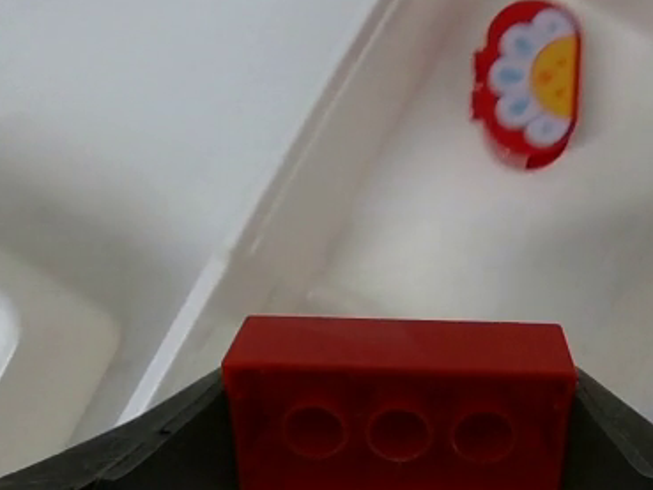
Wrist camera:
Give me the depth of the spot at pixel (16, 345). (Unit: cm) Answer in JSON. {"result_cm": 24.8}
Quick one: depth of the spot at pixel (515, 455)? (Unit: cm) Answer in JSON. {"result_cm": 12.2}
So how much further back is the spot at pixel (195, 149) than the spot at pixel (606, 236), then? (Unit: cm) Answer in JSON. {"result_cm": 4.7}
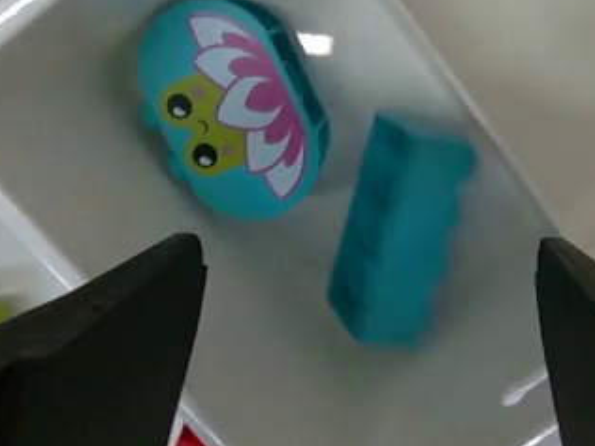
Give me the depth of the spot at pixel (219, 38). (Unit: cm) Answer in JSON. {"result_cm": 19.8}
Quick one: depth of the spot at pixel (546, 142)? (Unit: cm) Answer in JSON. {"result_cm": 22.9}
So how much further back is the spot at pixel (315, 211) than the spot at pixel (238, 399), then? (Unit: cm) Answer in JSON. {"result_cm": 6.6}
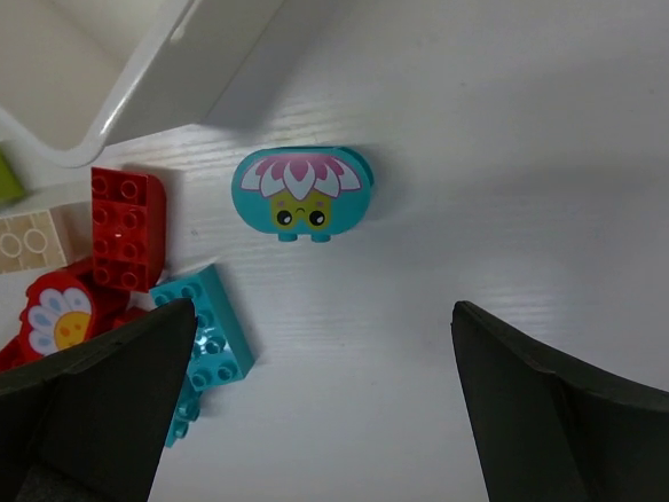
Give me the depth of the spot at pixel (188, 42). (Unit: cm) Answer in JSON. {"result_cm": 15.6}
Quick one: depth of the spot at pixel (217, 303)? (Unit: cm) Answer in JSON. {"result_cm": 24.3}
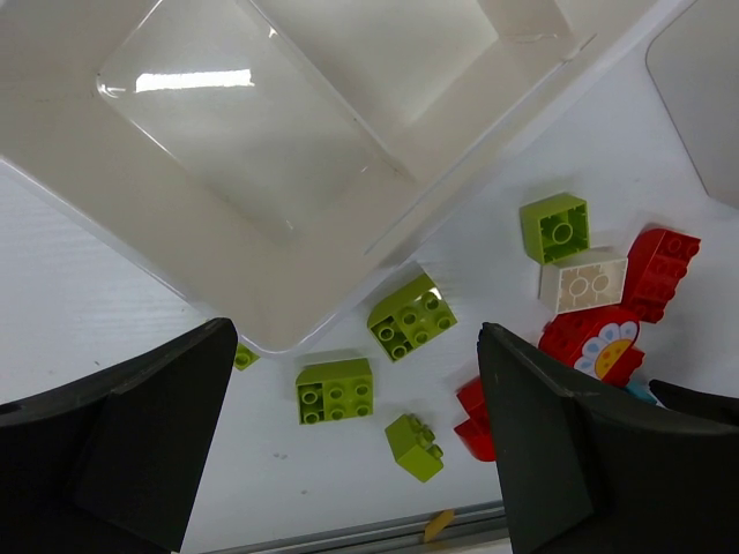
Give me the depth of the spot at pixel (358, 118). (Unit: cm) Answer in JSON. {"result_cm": 22.8}
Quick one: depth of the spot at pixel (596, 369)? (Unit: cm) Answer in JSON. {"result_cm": 29.9}
